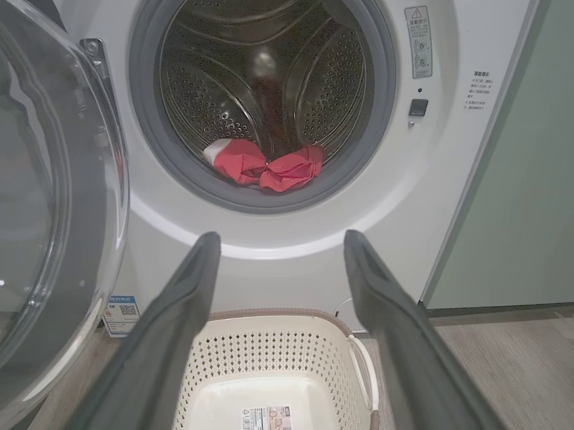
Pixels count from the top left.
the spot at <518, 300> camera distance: 66.7 cm
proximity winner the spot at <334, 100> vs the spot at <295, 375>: the spot at <334, 100>
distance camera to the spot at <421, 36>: 38.7 cm
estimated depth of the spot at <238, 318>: 54.1 cm
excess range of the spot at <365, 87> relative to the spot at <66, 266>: 12.6 cm
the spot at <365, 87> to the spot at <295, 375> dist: 52.6 cm
